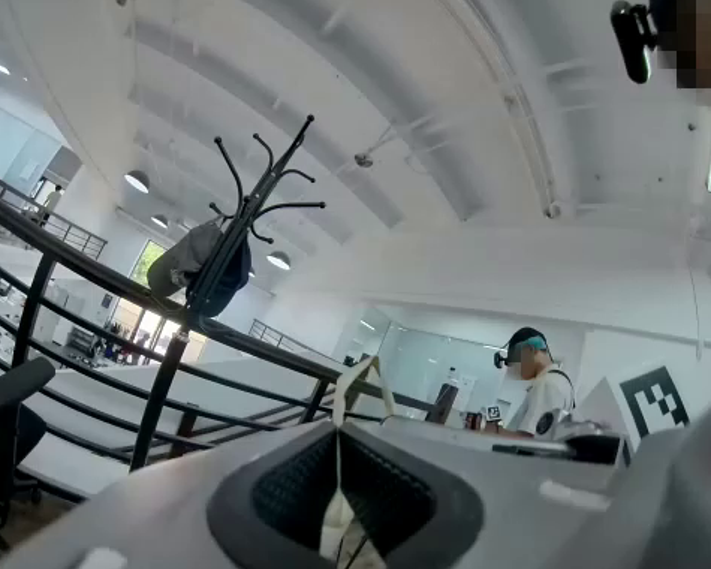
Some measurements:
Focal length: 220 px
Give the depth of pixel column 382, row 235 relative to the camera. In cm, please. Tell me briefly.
The estimated depth of pixel column 382, row 235 from the camera is 421.3cm.
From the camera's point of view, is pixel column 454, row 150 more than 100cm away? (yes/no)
yes
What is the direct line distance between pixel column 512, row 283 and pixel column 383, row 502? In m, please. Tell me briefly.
Pixel column 383, row 502 lies at a distance from pixel column 512, row 283 of about 2.997m.
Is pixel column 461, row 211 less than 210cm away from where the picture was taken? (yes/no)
no
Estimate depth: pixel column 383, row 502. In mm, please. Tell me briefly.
Along the camera's viewing axis, pixel column 383, row 502 is 65mm out.
